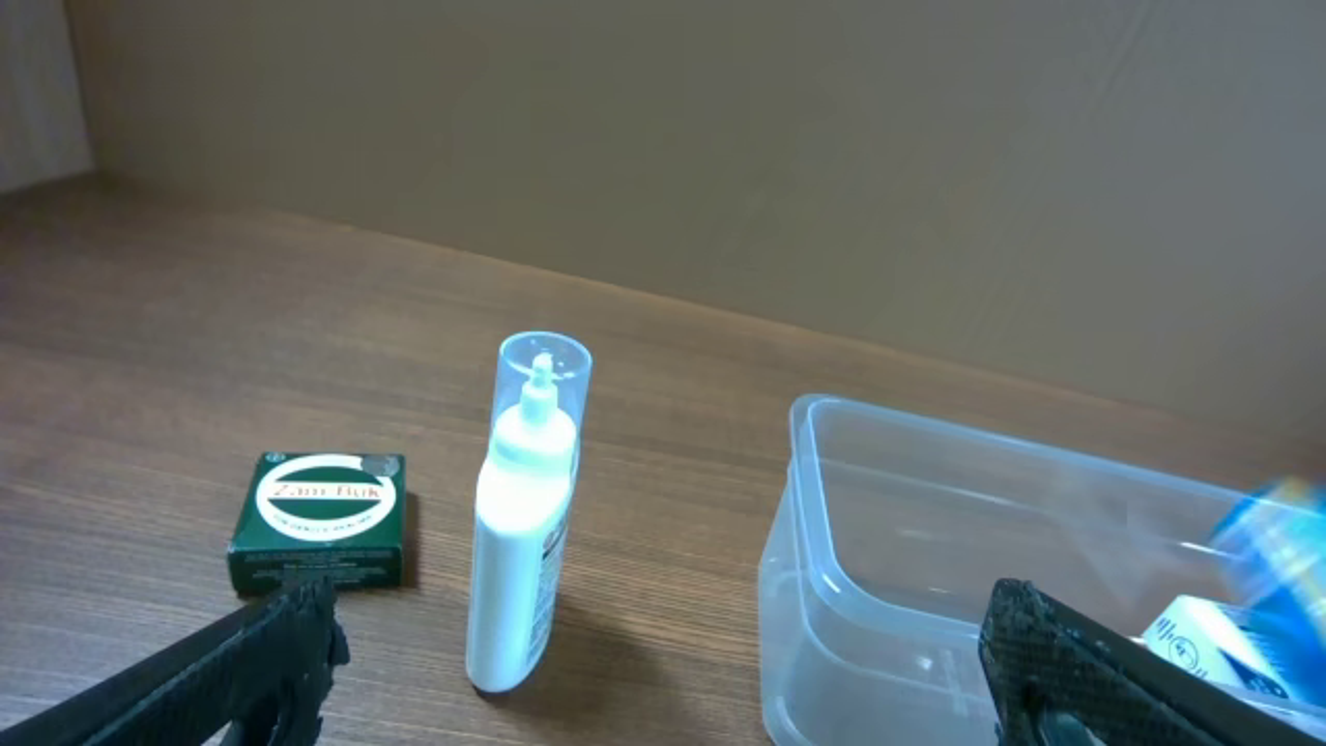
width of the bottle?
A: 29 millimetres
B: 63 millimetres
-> A
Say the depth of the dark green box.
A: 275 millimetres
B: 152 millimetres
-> A
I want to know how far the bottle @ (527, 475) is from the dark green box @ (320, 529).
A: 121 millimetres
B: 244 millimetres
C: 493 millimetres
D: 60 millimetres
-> A
